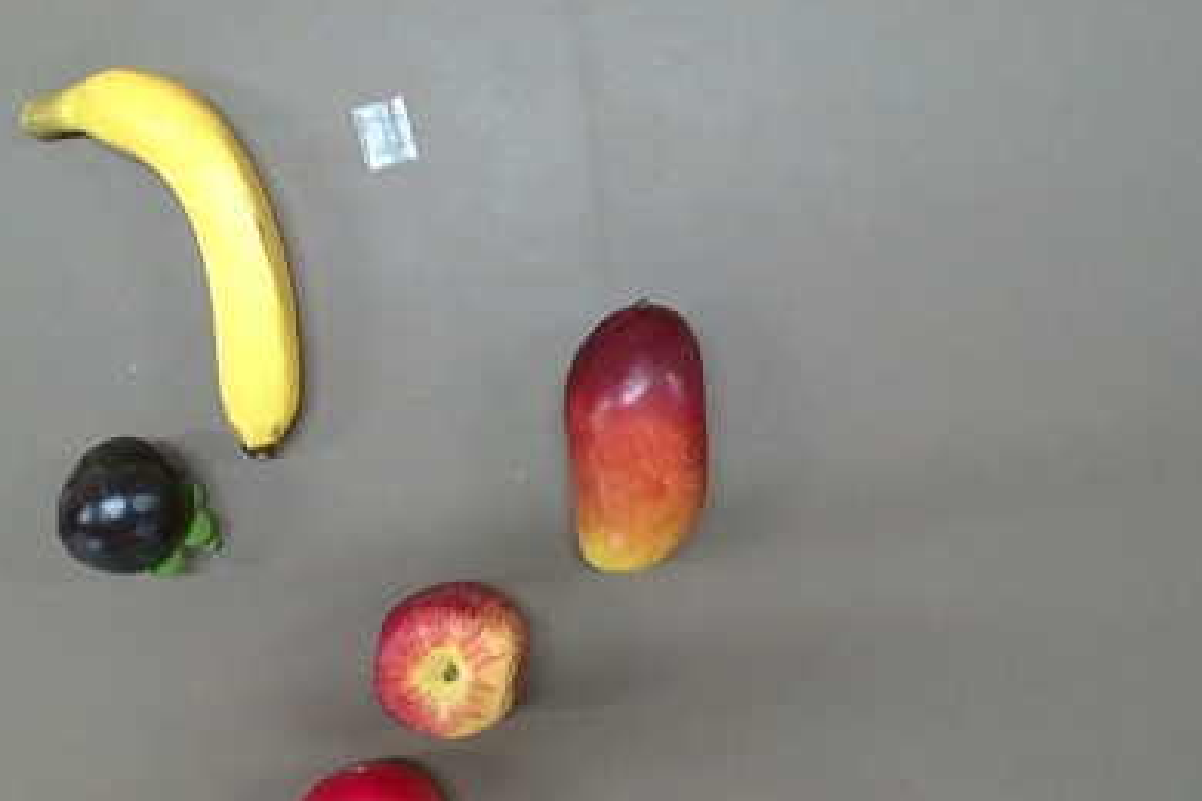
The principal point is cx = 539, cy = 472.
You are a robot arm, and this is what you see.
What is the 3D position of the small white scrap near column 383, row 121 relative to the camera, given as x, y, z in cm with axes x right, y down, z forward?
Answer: (-7.1, -16.0, 54.4)
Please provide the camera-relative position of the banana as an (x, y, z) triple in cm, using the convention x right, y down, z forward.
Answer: (-17.1, -15.5, 52.1)
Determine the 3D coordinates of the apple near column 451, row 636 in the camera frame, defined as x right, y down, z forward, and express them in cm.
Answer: (-3.9, 7.3, 53.0)
